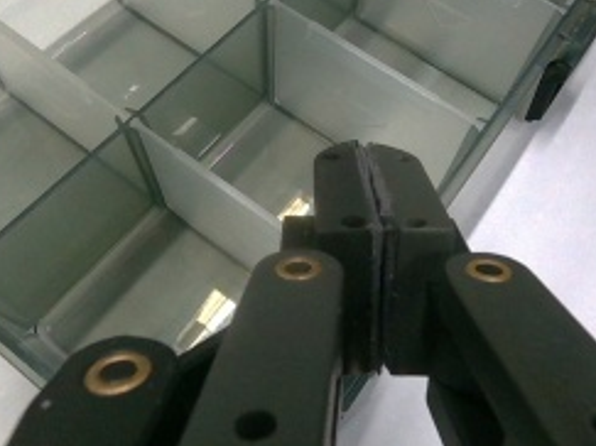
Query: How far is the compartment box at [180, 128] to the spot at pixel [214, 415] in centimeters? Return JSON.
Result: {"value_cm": 10.3}
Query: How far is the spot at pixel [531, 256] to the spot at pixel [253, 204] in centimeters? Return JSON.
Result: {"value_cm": 9.0}
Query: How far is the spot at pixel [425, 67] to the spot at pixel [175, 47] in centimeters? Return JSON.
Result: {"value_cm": 8.5}
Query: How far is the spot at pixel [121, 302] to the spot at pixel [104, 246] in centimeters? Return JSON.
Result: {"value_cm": 1.5}
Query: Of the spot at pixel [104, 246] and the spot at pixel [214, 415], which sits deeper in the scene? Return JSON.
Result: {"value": "spot at pixel [104, 246]"}
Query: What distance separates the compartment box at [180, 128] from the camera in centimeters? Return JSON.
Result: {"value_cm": 14.0}
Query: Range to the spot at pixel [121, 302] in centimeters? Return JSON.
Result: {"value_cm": 14.3}
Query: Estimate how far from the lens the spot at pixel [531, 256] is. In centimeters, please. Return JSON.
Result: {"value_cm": 15.4}
